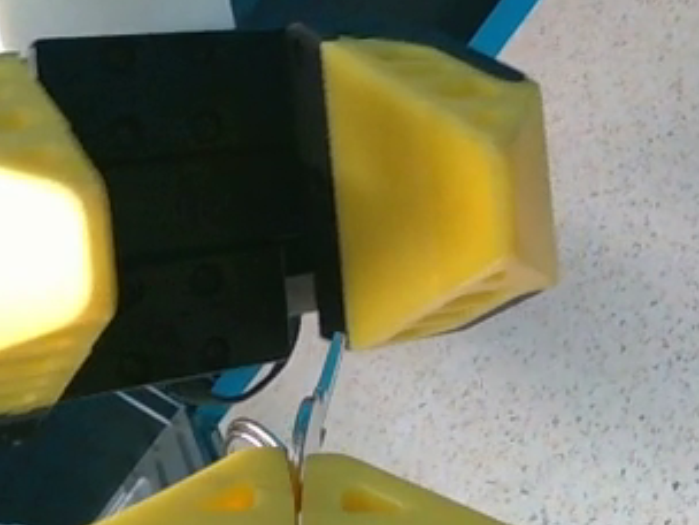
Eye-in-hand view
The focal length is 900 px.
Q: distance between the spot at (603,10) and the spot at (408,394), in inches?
12.1
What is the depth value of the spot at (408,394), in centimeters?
57.4
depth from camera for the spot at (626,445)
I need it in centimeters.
42.6
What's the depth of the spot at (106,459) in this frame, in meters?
0.808
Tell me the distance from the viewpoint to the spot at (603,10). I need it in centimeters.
64.4
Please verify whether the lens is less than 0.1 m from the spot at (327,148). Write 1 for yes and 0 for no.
0
